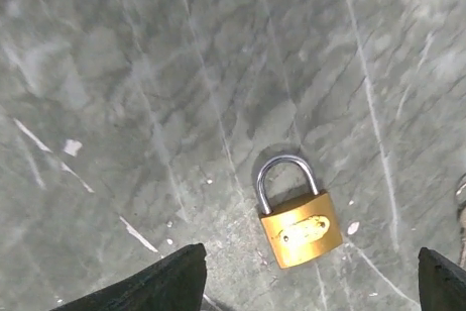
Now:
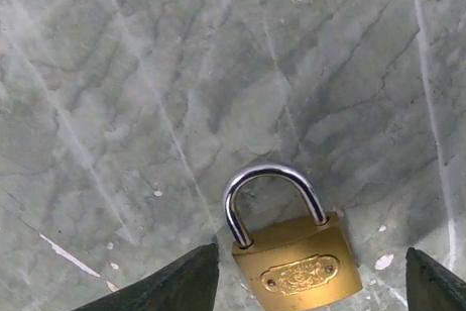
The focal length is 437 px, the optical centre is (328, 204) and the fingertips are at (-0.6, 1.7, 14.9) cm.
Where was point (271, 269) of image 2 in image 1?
[286, 227]
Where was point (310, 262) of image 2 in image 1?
[311, 220]
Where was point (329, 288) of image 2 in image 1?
[323, 241]
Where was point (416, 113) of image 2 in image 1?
[366, 124]
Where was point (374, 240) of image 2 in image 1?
[346, 211]
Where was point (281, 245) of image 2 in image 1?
[293, 210]
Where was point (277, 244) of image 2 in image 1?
[290, 209]
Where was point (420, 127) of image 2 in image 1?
[369, 133]
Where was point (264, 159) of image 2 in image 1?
[280, 154]
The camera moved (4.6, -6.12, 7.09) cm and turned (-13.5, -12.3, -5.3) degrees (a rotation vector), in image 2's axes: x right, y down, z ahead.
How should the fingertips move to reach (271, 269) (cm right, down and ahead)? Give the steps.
Same point in image 1: (286, 227)
Lens distortion: small
Without the rotation = (286, 227) rotated by (13.5, 12.3, 5.3) degrees = (383, 123)
Shift in y = 123 - 269 = -146 px
Pixels from centre = 123 - 204 = -81 px
Depth = (focal length * move down - pixels from centre * move ahead) / shift = (437 * (-6.12) - (-81) * 7.09) / (-146) = (-2674.44 - (-574.29)) / (-146) = -2100.15 / (-146) = 14.4 cm
Right of the camera = (x - centre x) * depth / focal length = (271 - 328) * 14.4 / 437 = -1.9 cm
Down from the camera = (y - centre y) * depth / focal length = (269 - 204) * 14.4 / 437 = 2.1 cm
From the fingertips = (right, down, depth) - fingertips = (-1.9, 2.1, 14.4) - (-0.6, 1.7, 14.9) = (-1.3, 0.4, -0.5) cm
Between the fingers? yes
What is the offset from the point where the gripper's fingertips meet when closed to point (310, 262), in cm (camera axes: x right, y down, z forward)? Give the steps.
Same point in image 1: (311, 220)
Lens distortion: small
Without the rotation = (311, 220) rotated by (13.5, 12.3, 5.3) degrees = (410, 118)
Shift in y = 118 - 262 = -144 px
Pixels from centre = 118 - 204 = -86 px
Depth = (focal length * move down - pixels from centre * move ahead) / shift = (437 * (-6.12) - (-86) * 7.09) / (-144) = (-2674.44 - (-609.74)) / (-144) = -2064.7 / (-144) = 14.3 cm
Right of the camera = (x - centre x) * depth / focal length = (310 - 328) * 14.3 / 437 = -0.6 cm
Down from the camera = (y - centre y) * depth / focal length = (262 - 204) * 14.3 / 437 = 1.9 cm
From the fingertips = (right, down, depth) - fingertips = (-0.6, 1.9, 14.3) - (-0.6, 1.7, 14.9) = (0.0, 0.2, -0.6) cm
Between the fingers? yes
